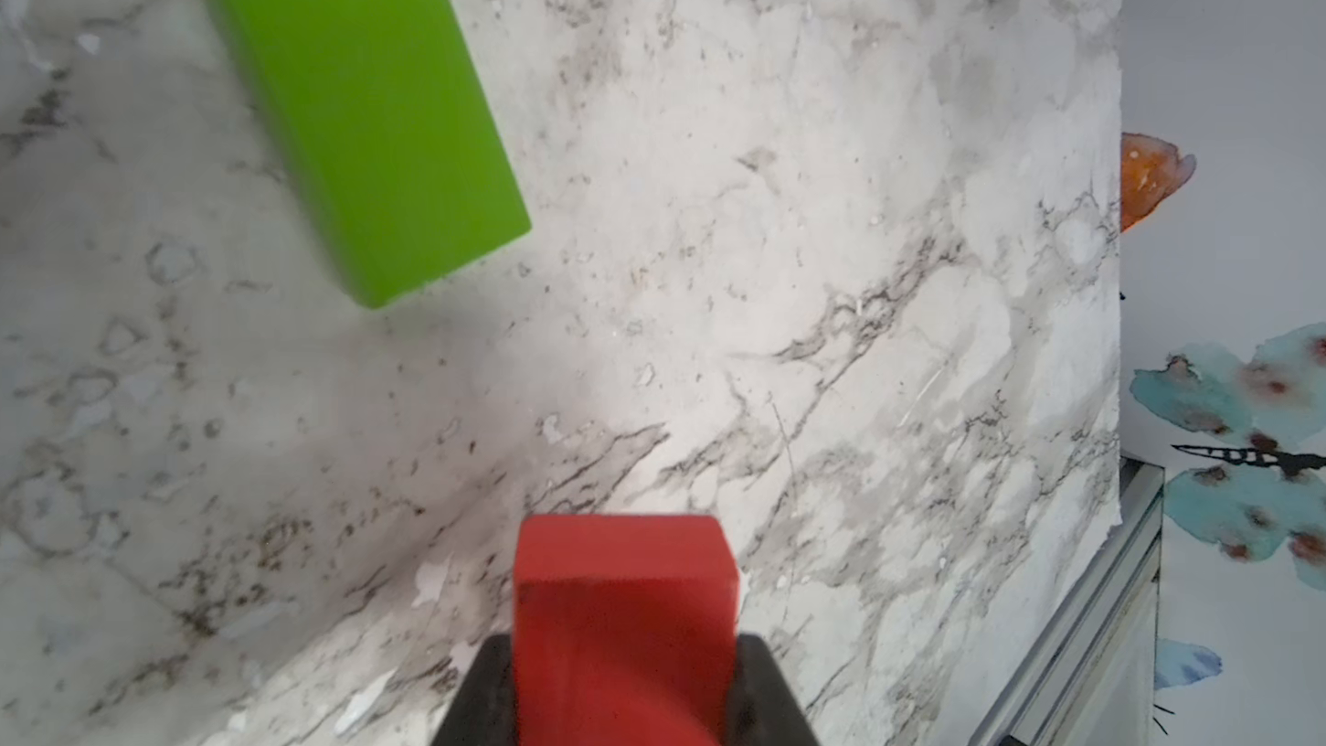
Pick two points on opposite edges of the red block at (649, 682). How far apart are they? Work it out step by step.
Actual size ≈ 2.7 cm
Edges: (515, 682), (729, 682)
Apparent size = 729 - 515 = 214 px
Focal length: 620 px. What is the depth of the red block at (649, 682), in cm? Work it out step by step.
Distance = focal length * actual size / apparent size = 620 * 2.7 / 214 = 7.8 cm
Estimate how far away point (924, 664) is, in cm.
25.9
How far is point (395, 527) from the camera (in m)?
0.118
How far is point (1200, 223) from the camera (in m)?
0.348
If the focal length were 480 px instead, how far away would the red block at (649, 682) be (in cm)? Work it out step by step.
Distance = focal length * actual size / apparent size = 480 * 2.7 / 214 = 6.1 cm
